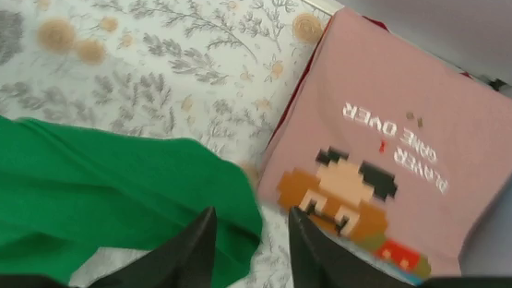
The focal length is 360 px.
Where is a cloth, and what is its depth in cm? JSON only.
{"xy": [390, 131], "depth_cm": 36.1}
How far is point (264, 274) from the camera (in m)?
0.416
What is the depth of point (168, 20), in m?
0.428
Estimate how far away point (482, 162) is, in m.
0.377
